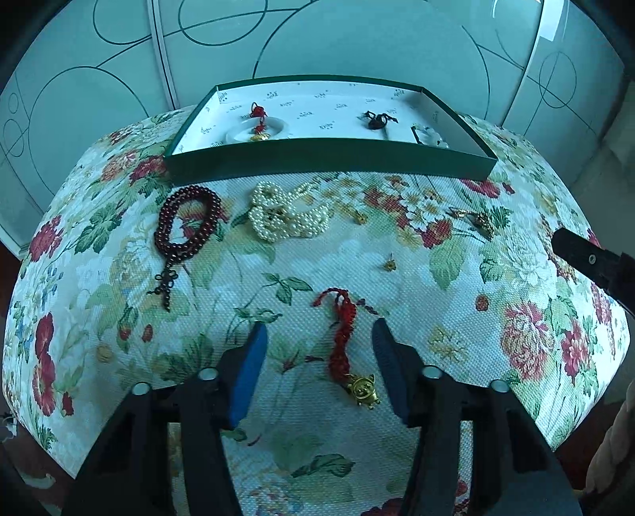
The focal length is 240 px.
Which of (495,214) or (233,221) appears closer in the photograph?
(233,221)

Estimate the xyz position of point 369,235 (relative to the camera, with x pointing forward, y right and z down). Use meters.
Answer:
(0.170, 0.035, -0.022)

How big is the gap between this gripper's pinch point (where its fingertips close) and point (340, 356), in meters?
0.019

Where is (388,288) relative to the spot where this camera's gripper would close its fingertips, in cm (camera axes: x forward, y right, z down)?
(1.8, 4.3, -2.0)

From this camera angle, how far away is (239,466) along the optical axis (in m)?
0.091

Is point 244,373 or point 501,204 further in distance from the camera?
point 501,204

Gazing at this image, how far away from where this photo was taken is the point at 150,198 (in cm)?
18.6

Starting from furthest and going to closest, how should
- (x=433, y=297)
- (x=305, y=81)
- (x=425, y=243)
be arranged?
(x=305, y=81) → (x=425, y=243) → (x=433, y=297)

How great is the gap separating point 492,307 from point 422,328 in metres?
0.065

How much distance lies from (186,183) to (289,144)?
102 mm

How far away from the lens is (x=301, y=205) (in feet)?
0.597

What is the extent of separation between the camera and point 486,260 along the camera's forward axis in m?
0.164

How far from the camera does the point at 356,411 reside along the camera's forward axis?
0.111 m

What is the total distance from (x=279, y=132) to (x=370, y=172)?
10.9cm

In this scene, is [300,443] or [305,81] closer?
[300,443]

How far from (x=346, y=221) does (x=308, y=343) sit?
0.092 m

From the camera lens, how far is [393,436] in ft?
0.339

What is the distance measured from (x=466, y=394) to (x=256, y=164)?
0.206m

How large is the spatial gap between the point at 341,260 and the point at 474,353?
0.109m

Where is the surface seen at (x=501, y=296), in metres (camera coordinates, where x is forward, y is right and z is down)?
(0.148, 0.140, 0.024)

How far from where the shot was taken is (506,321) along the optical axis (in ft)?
0.451

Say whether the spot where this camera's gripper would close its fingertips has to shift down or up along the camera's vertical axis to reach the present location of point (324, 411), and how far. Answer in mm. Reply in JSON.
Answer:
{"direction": "down", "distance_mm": 42}

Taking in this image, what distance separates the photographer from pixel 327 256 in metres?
0.160

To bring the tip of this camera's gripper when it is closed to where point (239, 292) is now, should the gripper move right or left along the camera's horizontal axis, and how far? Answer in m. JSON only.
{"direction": "left", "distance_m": 0.049}

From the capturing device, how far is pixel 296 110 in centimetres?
27.1

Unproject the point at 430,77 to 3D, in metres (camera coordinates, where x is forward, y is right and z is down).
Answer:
(0.318, 0.207, -0.352)

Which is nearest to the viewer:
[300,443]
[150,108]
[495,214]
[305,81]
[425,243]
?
[300,443]
